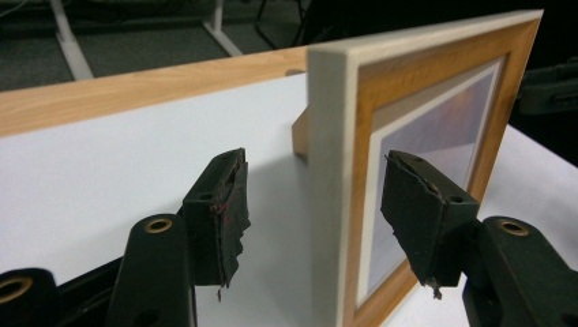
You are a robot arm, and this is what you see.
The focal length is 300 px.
<question>What's the distance from my viewpoint to the point at (74, 85)?</question>
<answer>14.1 inches</answer>
<question>Could you estimate how far the point at (94, 120) is from the camera?</question>
<answer>11.9 inches</answer>
<question>How far away from the viewer does the point at (206, 269) sit?</question>
<answer>3.2 inches</answer>
